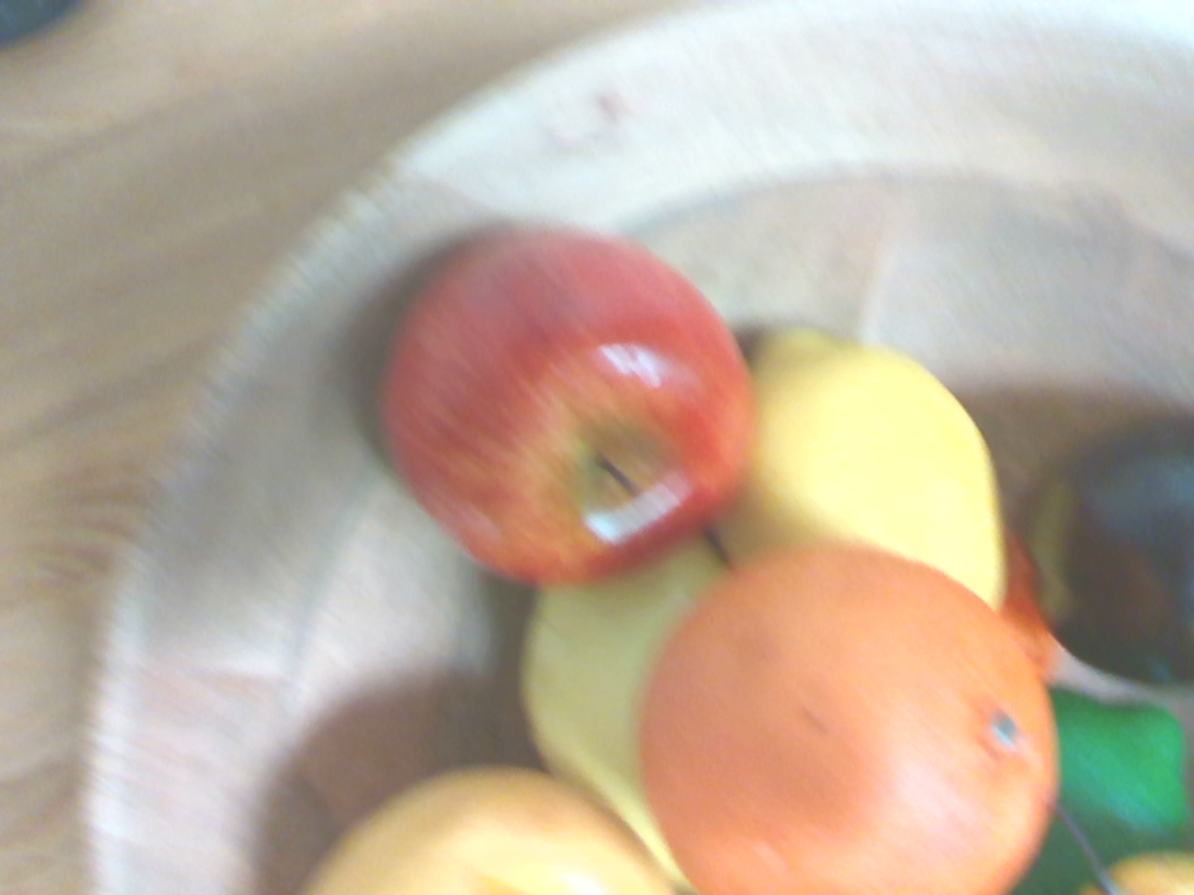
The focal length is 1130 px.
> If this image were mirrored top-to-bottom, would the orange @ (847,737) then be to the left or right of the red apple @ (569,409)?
Right.
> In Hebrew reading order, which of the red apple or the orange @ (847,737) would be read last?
The red apple.
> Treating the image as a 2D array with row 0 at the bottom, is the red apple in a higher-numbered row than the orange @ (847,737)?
Yes.
